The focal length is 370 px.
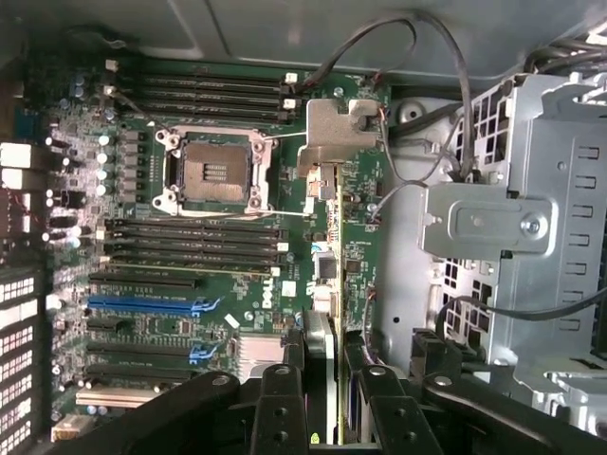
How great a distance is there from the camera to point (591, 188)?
0.245m

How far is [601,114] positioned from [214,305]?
0.298 metres

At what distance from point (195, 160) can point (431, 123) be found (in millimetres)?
209

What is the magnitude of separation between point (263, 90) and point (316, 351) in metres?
0.240

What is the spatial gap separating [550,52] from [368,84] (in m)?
0.129

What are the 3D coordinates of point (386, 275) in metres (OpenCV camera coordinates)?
(0.076, 0.039, 0.339)

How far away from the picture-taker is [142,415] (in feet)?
0.275

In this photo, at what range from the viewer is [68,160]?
304mm

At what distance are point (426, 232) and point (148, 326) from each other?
0.797ft

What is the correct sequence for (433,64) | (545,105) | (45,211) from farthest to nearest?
(45,211) → (433,64) → (545,105)

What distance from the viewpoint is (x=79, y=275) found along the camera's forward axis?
0.319 metres

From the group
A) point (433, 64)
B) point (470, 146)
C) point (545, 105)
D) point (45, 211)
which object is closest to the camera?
point (545, 105)

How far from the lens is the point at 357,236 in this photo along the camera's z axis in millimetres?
322

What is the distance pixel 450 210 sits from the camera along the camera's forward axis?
0.241 metres

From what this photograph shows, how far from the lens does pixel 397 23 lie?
22.7cm

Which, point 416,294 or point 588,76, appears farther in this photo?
point 416,294

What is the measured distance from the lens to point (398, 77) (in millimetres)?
314

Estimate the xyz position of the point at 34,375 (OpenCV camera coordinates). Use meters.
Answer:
(-0.228, 0.123, 0.315)

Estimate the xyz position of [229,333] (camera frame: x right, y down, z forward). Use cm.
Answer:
(-6.4, 8.8, 32.4)

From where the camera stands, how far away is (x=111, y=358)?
32.4 cm

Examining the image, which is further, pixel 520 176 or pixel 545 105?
pixel 520 176

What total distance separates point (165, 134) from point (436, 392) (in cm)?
29.0

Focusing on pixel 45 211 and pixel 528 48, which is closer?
pixel 528 48
